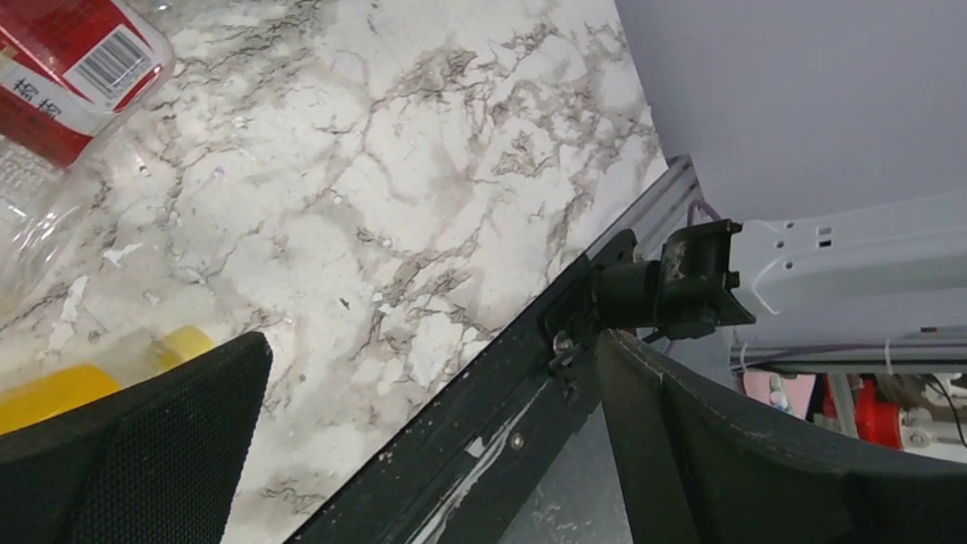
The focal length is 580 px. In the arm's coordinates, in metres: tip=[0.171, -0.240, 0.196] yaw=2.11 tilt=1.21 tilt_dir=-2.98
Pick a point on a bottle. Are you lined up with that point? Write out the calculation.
Bottle: pixel (142, 356)
Going straight down, the gripper lands at: (169, 357)
Gap right in the image ≈ -0.015 m
Gap up in the image ≈ 0.001 m
Image right, in the arm's axes = (cos(yaw), sin(yaw)) = (cos(2.11), sin(2.11)) = (-0.513, 0.858)
Image up, in the arm's axes = (-sin(yaw), cos(yaw)) = (-0.858, -0.513)
Move = gap right * image right + gap up * image up = -0.015 * (-0.513, 0.858) + 0.001 * (-0.858, -0.513) = (0.007, -0.013) m
New position = tip + move = (0.171, -0.240) + (0.007, -0.013) = (0.178, -0.253) m
Distance to move = sqrt(0.007^2 + (-0.013)^2) = 0.015 m
Lined up (within 0.02 m)? 0.015 < 0.02, so yes
